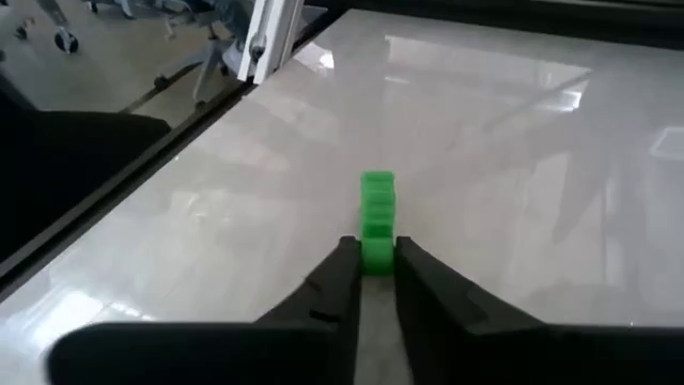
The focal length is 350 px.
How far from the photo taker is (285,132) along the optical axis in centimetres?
17.4

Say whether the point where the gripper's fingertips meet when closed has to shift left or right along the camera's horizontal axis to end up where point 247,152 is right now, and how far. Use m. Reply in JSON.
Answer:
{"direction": "left", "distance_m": 0.057}

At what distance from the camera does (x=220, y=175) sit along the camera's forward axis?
0.515ft

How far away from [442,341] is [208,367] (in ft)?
0.147

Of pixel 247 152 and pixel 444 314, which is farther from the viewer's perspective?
pixel 247 152

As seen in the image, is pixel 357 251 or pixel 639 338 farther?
pixel 357 251

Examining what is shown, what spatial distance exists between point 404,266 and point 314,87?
0.141 meters

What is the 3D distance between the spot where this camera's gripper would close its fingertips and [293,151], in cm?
7.6

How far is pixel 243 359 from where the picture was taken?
0.035m

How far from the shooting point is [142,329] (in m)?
0.035

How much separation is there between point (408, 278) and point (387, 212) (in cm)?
2.9

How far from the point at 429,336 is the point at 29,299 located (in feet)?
0.465

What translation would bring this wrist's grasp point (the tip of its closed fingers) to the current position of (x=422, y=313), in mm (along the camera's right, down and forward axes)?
(7, 8, -33)

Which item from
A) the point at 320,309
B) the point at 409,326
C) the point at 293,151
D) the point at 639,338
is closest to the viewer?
the point at 639,338

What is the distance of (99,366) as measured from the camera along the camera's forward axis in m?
0.036

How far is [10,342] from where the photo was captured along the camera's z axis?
11.4cm

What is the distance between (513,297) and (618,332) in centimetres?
8.5

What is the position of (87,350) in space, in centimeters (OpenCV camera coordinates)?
(-2.6, 1.6, 3.5)

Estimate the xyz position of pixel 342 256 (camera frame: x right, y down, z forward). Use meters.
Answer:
(0.000, 0.016, 0.090)

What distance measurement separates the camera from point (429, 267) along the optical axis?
83 millimetres

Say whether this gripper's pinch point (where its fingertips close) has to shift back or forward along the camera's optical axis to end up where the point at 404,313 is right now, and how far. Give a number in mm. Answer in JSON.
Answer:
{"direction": "back", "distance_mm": 21}

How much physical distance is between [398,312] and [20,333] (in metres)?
0.126

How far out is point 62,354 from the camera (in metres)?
0.036

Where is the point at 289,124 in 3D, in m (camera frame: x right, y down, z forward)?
(-0.028, -0.036, 0.178)

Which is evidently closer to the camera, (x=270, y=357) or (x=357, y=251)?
(x=270, y=357)

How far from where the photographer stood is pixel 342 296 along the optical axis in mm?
68

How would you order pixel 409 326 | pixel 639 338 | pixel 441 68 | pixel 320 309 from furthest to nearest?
pixel 441 68
pixel 409 326
pixel 320 309
pixel 639 338
